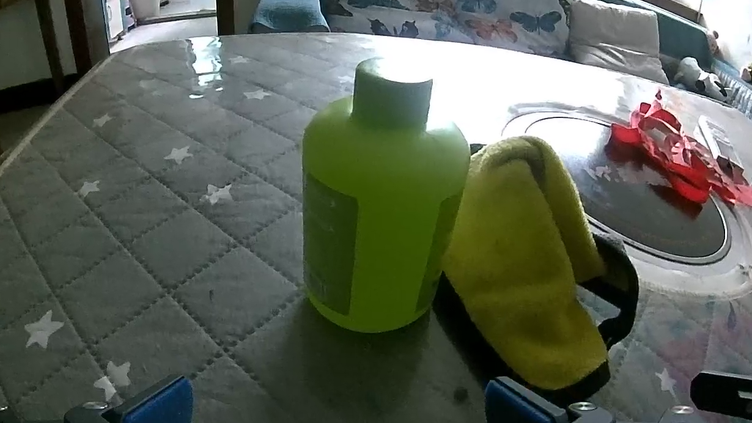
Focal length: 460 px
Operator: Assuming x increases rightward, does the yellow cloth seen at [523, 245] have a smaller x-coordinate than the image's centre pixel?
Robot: No
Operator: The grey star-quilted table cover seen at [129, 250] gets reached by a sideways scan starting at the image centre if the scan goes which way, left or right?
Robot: Left
